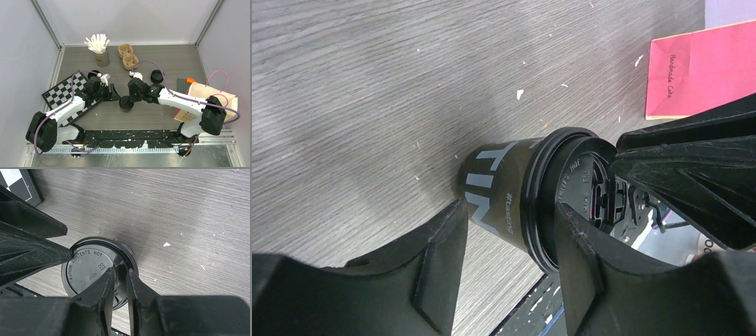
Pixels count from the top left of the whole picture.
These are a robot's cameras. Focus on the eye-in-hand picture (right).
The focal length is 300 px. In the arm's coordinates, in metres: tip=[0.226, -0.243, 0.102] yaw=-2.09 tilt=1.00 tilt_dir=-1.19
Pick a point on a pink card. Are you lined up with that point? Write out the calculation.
Pink card: at (708, 63)
Where the gripper would land if it went straight down: (422, 181)
Offset right in the picture ~ 0.354 m
Offset up in the picture ~ 0.116 m
Picture right, in the arm's axes = (cos(yaw), sin(yaw)) = (cos(-2.09), sin(-2.09)) = (-0.496, -0.868)
Picture up, in the arm's axes = (-sin(yaw), cos(yaw)) = (0.868, -0.496)
Move = offset right * picture right + offset up * picture up = 0.354 * (-0.496, -0.868) + 0.116 * (0.868, -0.496) = (-0.075, -0.365) m
Target = tip + move = (0.226, -0.243) + (-0.075, -0.365) = (0.151, -0.608) m
Length of the move = sqrt((-0.075)**2 + (-0.365)**2) = 0.373 m
Lined up (within 0.02 m)? 0.373 >= 0.02, so no
